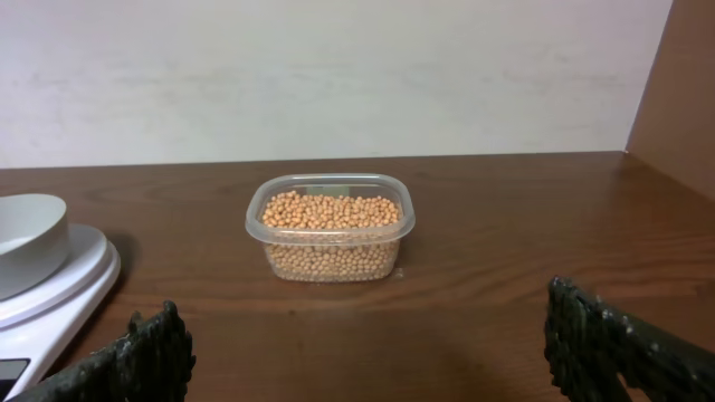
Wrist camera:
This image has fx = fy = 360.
Q: I want a half-size crop that includes the bowl at column 34, row 212. Which half do I discard, left or right?
A: right B: left
A: A
Q: Which way should the gripper drift, right or left, to steer clear of the bowl at column 34, row 212?
A: left B: right
A: B
Q: If the image were mistakenly rotated a full 360 degrees, which side of centre would the scale at column 46, row 313 land on, left or right?
A: left B: right
A: A
